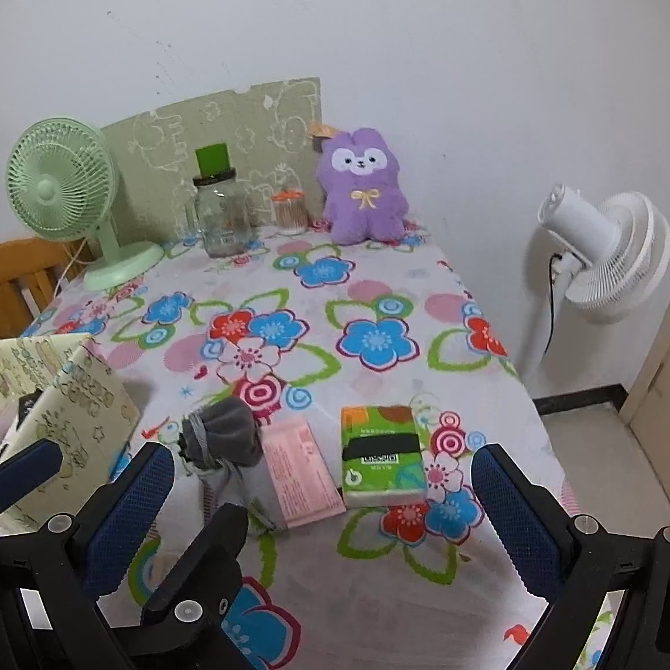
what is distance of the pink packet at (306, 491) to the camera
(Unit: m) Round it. 0.22
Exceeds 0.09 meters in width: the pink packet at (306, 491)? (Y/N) N
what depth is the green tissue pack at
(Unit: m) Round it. 0.22
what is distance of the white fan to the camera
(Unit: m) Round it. 0.48
